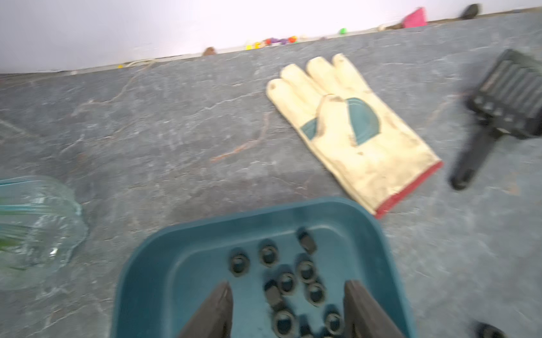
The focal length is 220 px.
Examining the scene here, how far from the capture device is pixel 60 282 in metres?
0.27

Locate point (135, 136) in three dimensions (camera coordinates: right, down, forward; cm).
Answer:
(-19.9, -4.5, 33.5)

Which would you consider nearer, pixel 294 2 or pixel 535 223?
pixel 535 223

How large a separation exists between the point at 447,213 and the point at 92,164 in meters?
0.48

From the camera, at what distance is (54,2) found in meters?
0.33

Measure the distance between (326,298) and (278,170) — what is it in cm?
15.5

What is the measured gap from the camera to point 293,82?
13.23 inches

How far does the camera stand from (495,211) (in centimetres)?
25.7

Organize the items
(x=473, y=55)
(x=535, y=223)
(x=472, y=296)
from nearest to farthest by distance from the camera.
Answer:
(x=472, y=296) → (x=535, y=223) → (x=473, y=55)

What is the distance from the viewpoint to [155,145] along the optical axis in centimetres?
32.7

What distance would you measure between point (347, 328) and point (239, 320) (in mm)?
185

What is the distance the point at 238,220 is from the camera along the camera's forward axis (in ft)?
0.72

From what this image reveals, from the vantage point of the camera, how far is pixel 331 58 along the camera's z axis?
0.37 m

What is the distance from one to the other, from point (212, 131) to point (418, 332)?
13.52 inches

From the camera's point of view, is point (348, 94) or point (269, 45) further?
point (269, 45)

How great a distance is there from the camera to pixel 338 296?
0.773ft

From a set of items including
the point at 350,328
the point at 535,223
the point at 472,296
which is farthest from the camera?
the point at 535,223

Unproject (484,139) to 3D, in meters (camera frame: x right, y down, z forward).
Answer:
(0.296, -0.039, 0.280)

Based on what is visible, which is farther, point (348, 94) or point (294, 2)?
point (294, 2)

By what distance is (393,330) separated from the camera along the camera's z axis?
64 mm

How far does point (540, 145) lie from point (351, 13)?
1.166ft

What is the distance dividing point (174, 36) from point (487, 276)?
1.824ft

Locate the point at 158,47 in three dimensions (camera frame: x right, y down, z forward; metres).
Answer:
(-0.199, -0.203, 0.401)
